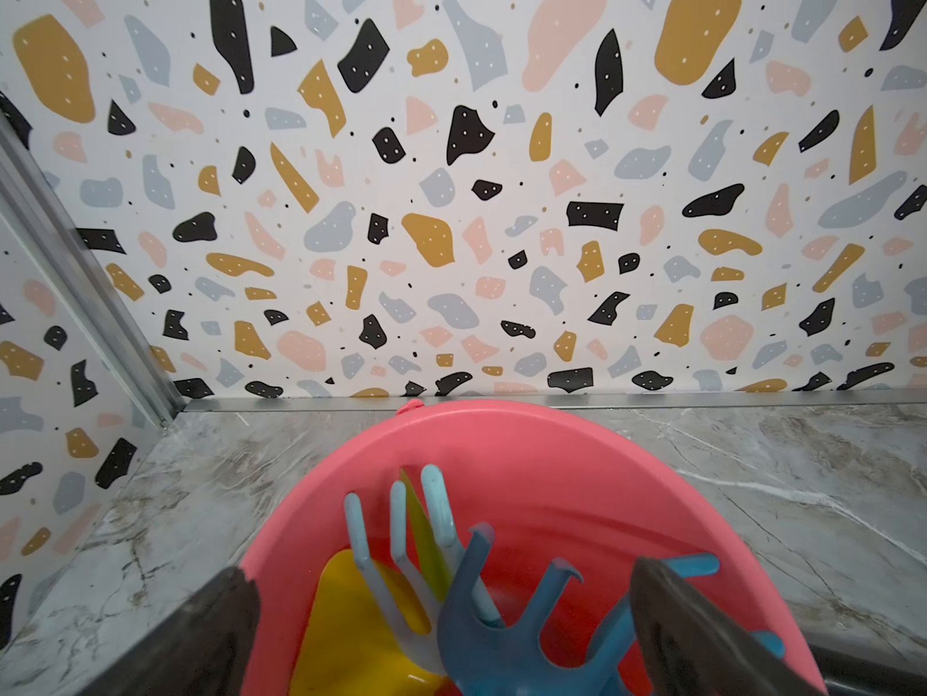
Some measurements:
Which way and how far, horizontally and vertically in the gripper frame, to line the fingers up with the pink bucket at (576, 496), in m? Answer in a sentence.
The in-plane displacement from the gripper axis to the pink bucket at (576, 496) amounts to 0.073m right and 0.072m down.

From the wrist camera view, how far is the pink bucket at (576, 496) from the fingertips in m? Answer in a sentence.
Measured at the fingertips, my distance to the pink bucket is 0.143m.

